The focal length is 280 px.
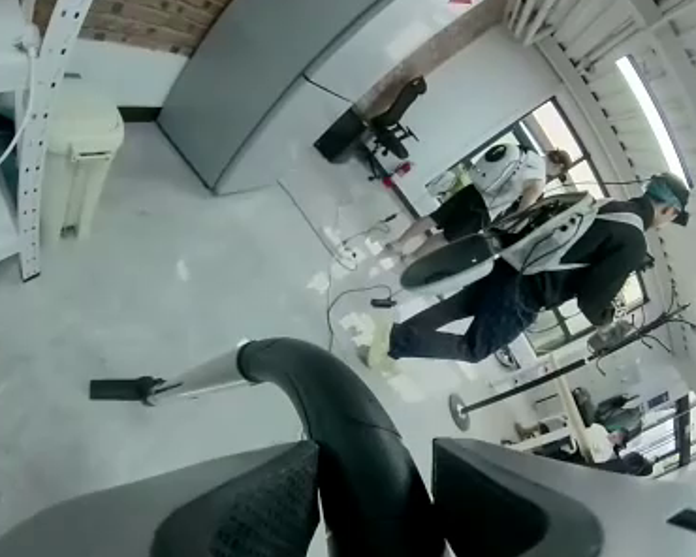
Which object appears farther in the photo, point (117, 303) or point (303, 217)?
point (303, 217)

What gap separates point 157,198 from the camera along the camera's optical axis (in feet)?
3.369

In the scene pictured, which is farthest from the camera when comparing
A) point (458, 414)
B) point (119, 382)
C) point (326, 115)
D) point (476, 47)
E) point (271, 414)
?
point (476, 47)

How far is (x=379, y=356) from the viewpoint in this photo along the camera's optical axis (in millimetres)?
1514

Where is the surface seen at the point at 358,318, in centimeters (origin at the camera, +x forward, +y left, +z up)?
(159.0, -5.7, -22.8)

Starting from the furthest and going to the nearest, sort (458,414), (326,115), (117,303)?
(458,414) > (326,115) > (117,303)

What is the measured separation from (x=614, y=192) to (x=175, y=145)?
16.664ft

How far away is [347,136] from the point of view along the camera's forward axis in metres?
2.467

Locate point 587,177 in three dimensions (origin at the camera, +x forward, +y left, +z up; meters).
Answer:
(3.289, -3.456, 1.565)

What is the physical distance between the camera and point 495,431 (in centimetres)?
232.0

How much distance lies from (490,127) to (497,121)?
0.123m

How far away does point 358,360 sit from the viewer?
1.402 metres

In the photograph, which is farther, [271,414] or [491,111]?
[491,111]

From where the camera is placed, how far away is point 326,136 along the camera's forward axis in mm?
2487

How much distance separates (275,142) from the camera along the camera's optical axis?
1.208 meters

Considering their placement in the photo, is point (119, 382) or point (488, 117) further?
point (488, 117)

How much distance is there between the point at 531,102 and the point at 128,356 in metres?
4.362

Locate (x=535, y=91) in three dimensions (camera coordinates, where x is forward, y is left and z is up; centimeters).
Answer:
(282.5, -226.4, 240.4)

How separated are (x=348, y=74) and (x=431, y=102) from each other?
106.63 inches

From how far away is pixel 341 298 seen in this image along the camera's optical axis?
1576 mm

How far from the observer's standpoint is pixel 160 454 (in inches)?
23.48

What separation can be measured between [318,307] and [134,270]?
817 millimetres

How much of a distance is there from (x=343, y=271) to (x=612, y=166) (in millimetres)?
4110
